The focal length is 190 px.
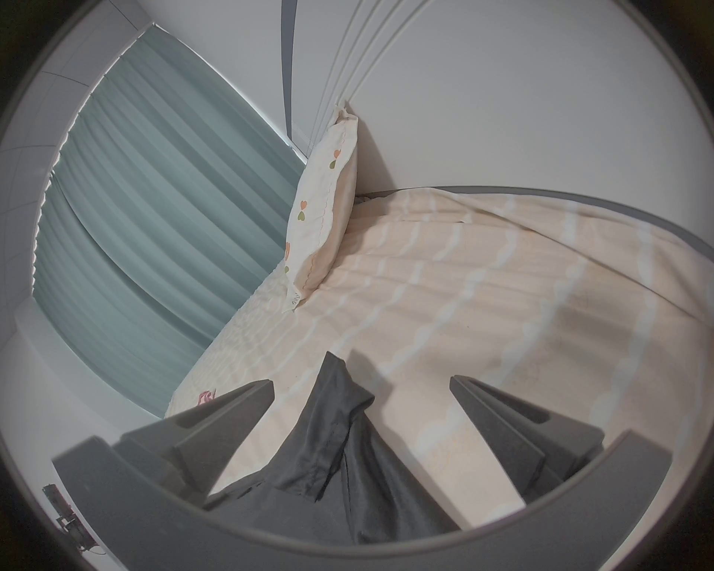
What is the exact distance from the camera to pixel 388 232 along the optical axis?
0.360 m

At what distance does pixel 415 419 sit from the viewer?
131mm

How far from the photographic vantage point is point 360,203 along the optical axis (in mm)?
573

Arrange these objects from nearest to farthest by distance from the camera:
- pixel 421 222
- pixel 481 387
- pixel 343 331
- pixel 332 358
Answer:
pixel 481 387 < pixel 332 358 < pixel 343 331 < pixel 421 222

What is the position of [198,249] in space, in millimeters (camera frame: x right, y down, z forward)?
(-1099, -253, 1103)

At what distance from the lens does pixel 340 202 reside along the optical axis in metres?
0.364

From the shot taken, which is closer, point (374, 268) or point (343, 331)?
point (343, 331)

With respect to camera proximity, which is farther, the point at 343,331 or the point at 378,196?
the point at 378,196

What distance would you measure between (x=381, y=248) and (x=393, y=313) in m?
0.156

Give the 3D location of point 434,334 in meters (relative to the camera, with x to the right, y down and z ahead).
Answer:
(0.075, 0.047, 0.174)

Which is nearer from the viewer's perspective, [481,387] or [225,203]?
[481,387]

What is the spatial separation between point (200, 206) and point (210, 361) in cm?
98.6

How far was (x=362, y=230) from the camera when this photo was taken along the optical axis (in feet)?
1.464

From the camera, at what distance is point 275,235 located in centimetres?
127.2

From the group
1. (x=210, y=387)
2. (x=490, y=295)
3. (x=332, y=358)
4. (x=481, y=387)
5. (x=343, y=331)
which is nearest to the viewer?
(x=481, y=387)

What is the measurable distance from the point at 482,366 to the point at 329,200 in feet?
1.140

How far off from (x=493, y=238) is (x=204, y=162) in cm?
155.0

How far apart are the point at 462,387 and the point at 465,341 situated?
83 mm

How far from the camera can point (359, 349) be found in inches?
8.70

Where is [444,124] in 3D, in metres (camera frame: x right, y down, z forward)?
(0.109, -0.199, 0.181)

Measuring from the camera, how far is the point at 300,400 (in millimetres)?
223

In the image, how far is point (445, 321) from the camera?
0.175m

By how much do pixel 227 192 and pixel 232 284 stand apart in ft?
2.138
